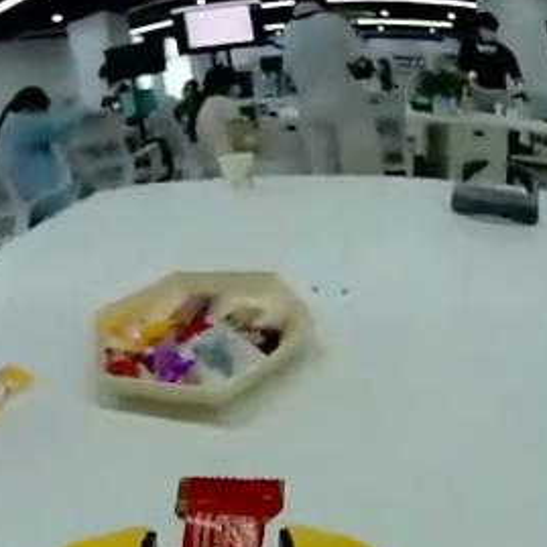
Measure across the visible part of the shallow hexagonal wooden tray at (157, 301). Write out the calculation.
Real size ≈ 20.0 cm
Opposite edges: (96, 339), (310, 339)
Size in the image = 310 - 96 = 214 px
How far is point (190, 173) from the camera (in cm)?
224.5
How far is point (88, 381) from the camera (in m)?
0.39
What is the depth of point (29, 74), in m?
5.10
